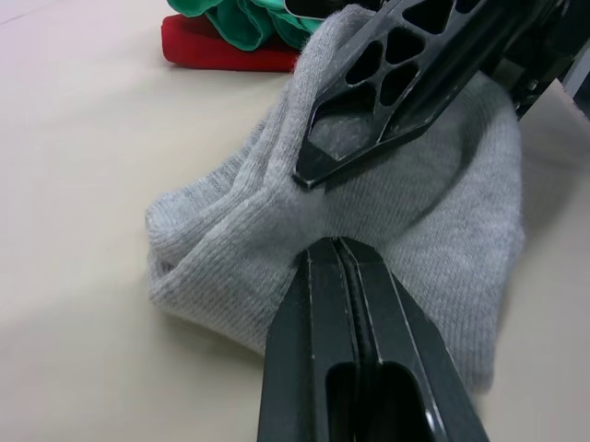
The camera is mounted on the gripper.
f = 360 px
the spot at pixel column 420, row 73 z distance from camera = 3.5 in
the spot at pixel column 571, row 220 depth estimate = 5.2 in
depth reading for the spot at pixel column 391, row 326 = 2.4 in
